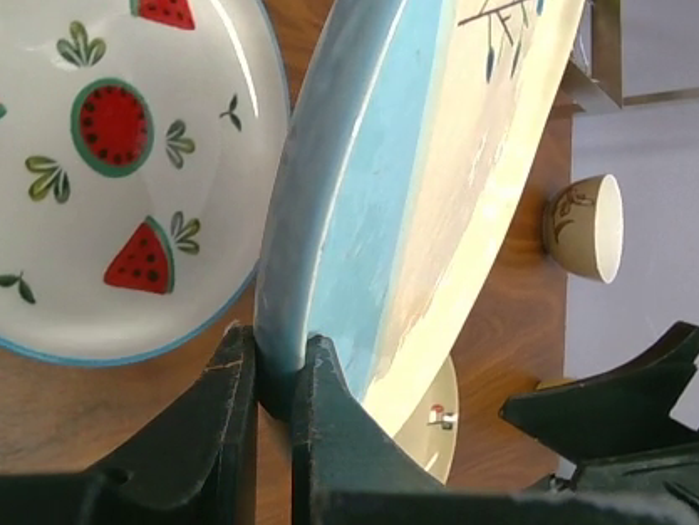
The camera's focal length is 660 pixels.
Which sits further from the lens, pixel column 327, row 255 or pixel column 134, row 20?
a: pixel column 134, row 20
b: pixel column 327, row 255
a
what depth is pixel column 497, row 452 at
a: 64.9 centimetres
b: 250.1 centimetres
c: 127.4 centimetres
a
Would you say pixel column 84, row 294 sits under 20 centimetres away from the camera?
a: No
b: Yes
a
